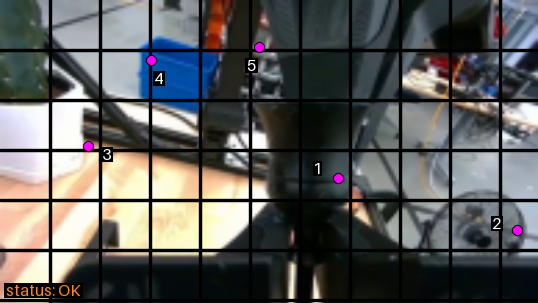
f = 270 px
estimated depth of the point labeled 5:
2.0 m.
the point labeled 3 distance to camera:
0.5 m.
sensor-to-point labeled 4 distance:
2.0 m.
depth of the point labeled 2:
1.5 m.
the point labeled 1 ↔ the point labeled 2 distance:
2.0 m.
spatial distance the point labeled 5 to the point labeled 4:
0.8 m.
